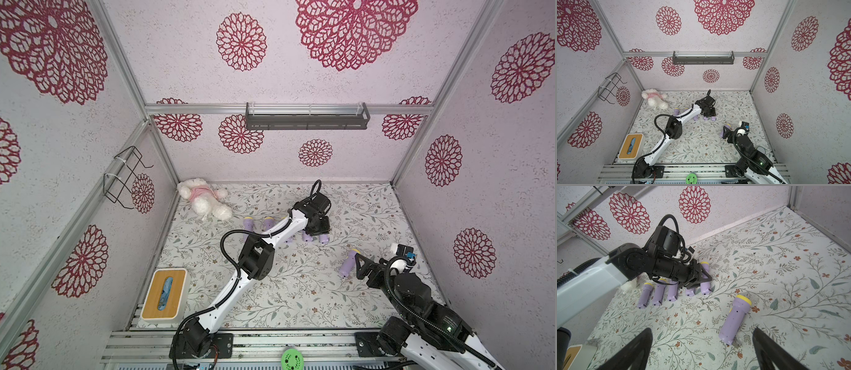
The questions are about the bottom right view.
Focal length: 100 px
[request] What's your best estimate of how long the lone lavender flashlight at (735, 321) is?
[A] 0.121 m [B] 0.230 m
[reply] [A] 0.121 m
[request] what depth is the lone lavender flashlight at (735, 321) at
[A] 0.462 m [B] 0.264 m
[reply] [B] 0.264 m
